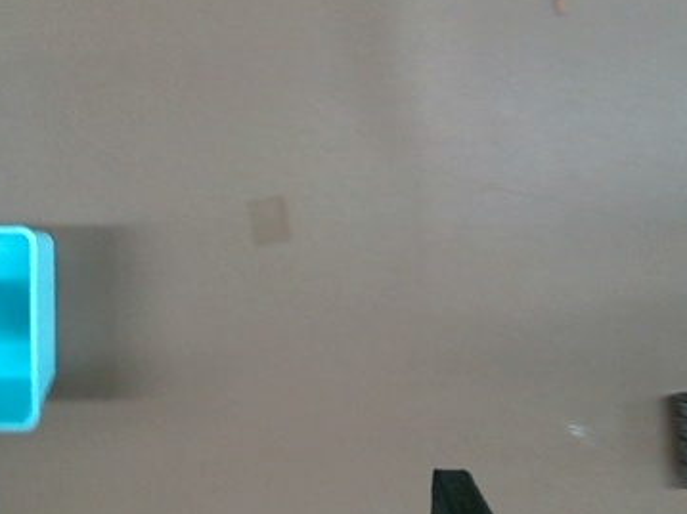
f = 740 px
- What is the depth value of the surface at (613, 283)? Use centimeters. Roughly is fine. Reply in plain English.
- Seen from the camera, the surface at (613, 283) lies at a depth of 51 cm.
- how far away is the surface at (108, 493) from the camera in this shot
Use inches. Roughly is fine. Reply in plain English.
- Seen from the camera, the surface at (108, 493) lies at a depth of 18 in.
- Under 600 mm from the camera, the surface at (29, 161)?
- Yes
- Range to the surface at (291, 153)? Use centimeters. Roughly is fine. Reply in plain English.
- Seen from the camera, the surface at (291, 153) lies at a depth of 46 cm.
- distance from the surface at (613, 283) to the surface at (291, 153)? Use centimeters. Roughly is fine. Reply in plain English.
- The distance of the surface at (613, 283) from the surface at (291, 153) is about 23 cm.
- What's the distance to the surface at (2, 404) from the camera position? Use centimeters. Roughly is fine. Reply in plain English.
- Seen from the camera, the surface at (2, 404) lies at a depth of 41 cm.
